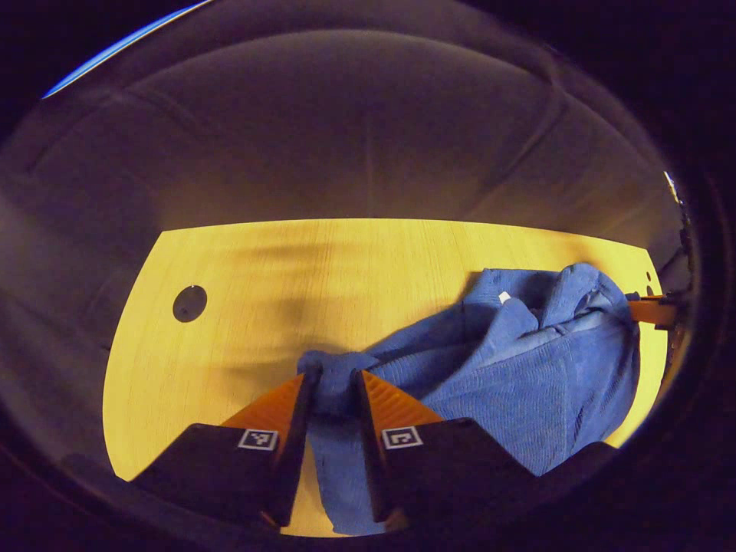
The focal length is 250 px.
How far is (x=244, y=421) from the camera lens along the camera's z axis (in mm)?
71

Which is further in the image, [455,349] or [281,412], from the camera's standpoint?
[455,349]

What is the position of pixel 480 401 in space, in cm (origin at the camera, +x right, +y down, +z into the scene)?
(8.0, 9.3, 13.3)

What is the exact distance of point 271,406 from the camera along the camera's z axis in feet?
0.284

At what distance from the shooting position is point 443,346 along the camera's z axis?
16.8 cm

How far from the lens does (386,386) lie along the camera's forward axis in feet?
0.369

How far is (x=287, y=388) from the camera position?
10.8 centimetres

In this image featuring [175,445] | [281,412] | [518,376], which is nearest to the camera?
[175,445]

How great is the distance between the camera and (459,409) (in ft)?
0.427

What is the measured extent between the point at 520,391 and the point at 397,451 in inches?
5.13

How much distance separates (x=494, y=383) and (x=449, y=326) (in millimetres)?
61

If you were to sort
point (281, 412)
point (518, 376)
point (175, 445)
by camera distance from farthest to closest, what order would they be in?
point (518, 376)
point (281, 412)
point (175, 445)

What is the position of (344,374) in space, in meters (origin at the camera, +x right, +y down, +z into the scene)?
(-0.012, 0.065, 0.131)

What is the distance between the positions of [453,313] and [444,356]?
4.3 centimetres

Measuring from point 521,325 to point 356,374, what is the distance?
0.120 m

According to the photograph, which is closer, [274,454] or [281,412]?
[274,454]

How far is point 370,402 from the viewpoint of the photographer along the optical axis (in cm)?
9.6

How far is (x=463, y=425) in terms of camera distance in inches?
2.67

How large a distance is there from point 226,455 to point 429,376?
132mm

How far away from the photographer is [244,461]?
46 millimetres

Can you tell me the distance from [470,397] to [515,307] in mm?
75

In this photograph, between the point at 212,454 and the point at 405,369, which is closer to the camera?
the point at 212,454

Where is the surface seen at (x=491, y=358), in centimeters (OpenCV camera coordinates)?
(8.2, 5.8, 13.6)
